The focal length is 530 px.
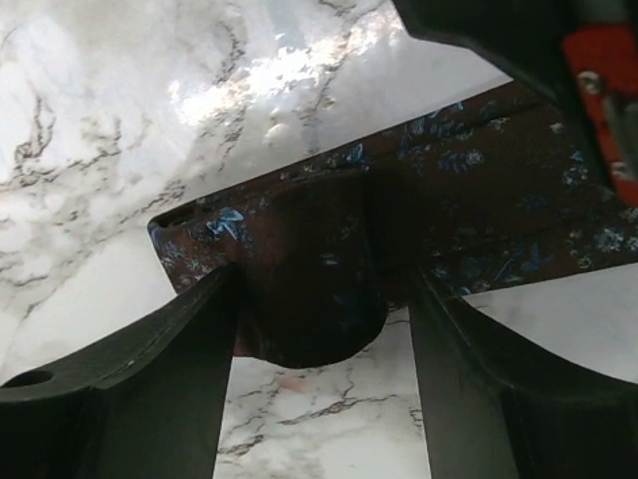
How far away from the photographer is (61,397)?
0.211 ft

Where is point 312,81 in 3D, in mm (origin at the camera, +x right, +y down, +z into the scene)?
(-2, -48, 160)

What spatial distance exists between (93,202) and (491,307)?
144 millimetres

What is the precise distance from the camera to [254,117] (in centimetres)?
16.8

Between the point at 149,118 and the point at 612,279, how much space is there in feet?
0.512

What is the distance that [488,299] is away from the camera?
0.166 metres

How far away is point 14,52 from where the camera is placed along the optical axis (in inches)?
7.32

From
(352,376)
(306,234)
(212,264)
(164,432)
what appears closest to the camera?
(164,432)

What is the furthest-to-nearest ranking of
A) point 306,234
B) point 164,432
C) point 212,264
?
point 212,264, point 306,234, point 164,432

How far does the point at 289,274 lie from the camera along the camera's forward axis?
0.135 metres

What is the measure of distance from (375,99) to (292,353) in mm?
77

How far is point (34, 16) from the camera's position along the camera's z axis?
0.179m

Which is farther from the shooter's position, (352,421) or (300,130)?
(352,421)

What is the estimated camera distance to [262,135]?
0.170 metres

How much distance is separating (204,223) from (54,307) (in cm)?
10.6

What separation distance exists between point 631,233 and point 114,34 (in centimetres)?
17.0

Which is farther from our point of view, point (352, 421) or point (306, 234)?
point (352, 421)

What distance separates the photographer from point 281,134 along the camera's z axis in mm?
168

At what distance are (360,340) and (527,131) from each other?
0.234 ft

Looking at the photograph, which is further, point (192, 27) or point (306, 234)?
point (192, 27)

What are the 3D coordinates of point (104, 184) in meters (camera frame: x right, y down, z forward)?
(-0.077, -0.020, 0.193)

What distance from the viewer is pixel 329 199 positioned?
0.430 feet

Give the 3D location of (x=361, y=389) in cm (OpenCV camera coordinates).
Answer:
(1.5, 5.3, 19.0)
